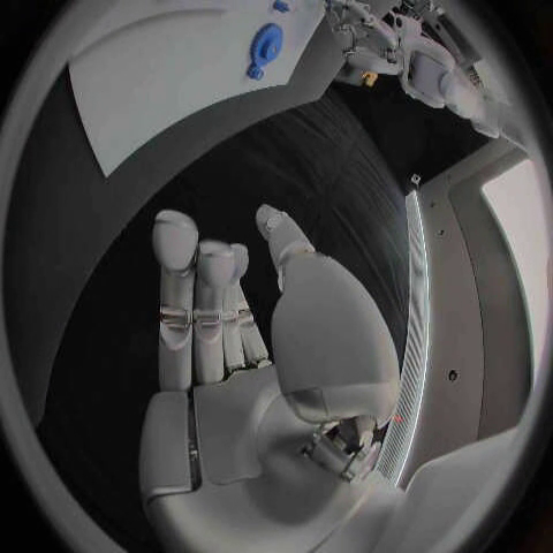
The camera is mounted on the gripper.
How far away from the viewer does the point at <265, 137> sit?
It's roughly 778 millimeters from the lens.
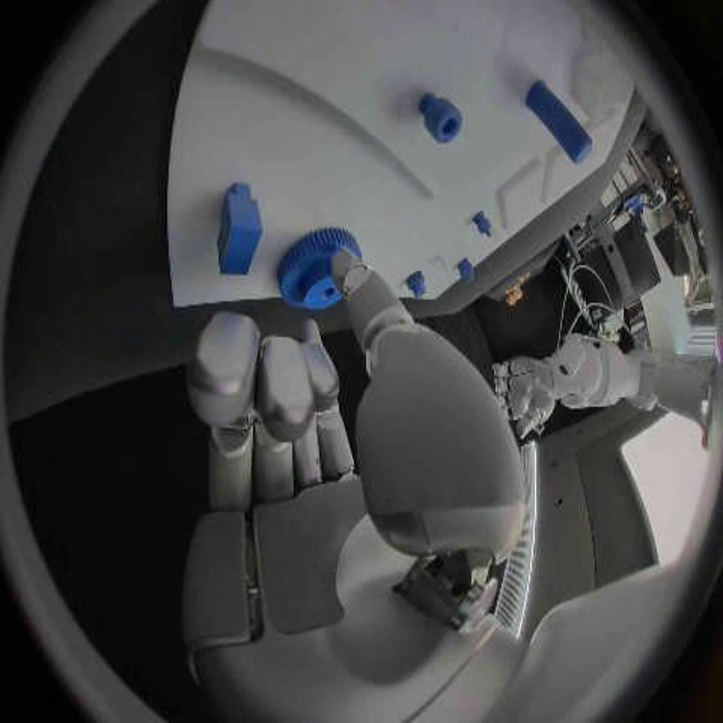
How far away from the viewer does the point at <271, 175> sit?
It's roughly 69 millimeters from the lens.
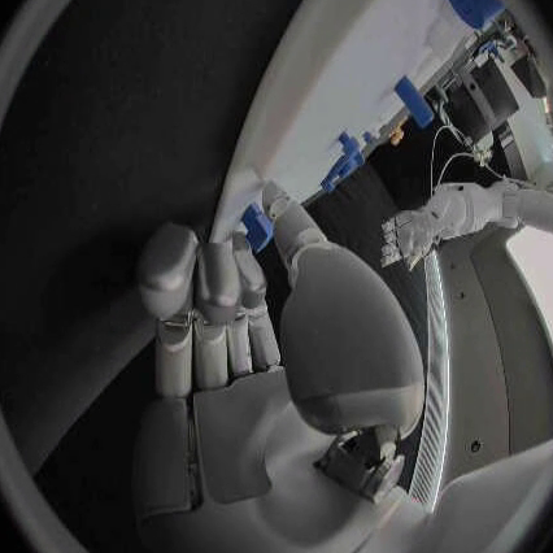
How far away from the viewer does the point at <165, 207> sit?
It's roughly 65 millimeters from the lens.
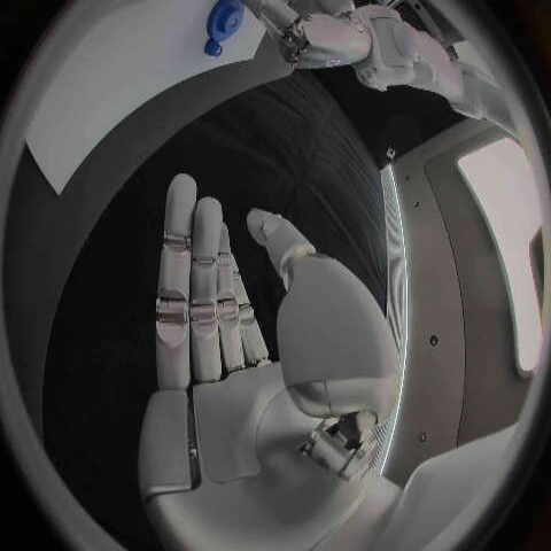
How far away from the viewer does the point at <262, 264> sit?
It's roughly 620 millimeters from the lens.
